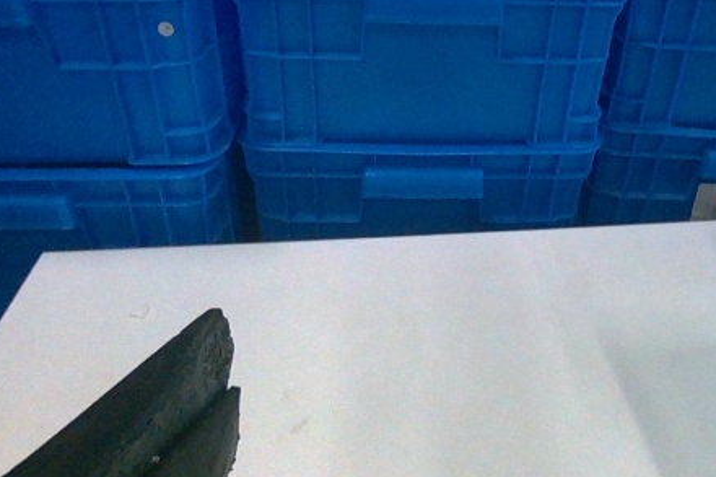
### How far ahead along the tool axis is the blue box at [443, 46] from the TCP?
Looks like 41.9 centimeters.

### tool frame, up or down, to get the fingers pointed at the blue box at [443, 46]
The gripper should go down.

